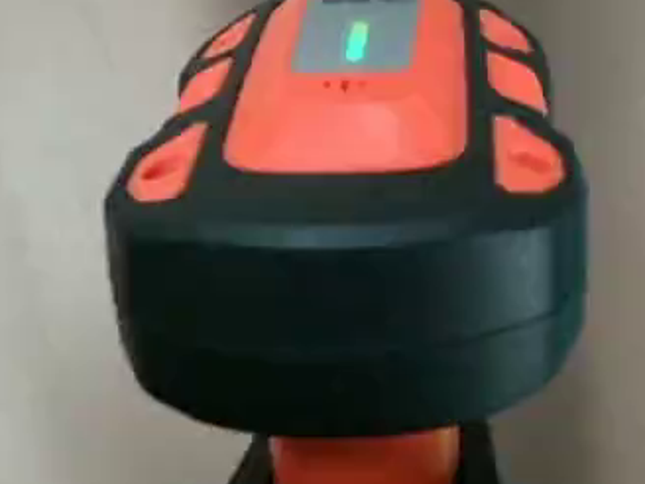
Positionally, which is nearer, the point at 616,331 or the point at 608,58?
the point at 608,58

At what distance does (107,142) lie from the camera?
0.409m

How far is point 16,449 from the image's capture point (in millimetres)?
468

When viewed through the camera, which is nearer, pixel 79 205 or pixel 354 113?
pixel 354 113

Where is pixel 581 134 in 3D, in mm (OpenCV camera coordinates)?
(150, -62, 427)

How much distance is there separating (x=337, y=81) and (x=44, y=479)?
432mm

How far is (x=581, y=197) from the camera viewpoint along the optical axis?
0.095 m

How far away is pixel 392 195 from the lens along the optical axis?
0.092 m

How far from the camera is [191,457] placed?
0.479 m

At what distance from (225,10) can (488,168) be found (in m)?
0.320

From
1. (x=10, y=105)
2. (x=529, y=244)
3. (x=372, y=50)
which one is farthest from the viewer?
(x=10, y=105)

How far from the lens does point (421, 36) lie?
0.124m

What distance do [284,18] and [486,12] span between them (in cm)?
3.8

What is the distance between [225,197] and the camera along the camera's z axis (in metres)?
0.094

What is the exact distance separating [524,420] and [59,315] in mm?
289

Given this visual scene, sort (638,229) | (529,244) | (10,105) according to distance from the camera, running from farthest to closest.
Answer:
(638,229) > (10,105) > (529,244)

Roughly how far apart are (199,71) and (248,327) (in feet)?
0.176

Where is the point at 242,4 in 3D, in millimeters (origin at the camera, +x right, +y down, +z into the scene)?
(-39, -120, 389)

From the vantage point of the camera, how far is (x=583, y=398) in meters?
0.489

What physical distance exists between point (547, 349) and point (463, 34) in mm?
59

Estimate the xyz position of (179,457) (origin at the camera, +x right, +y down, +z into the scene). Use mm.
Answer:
(-84, 129, 479)

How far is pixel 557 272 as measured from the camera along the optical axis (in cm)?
9.2

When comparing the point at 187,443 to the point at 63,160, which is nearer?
the point at 63,160
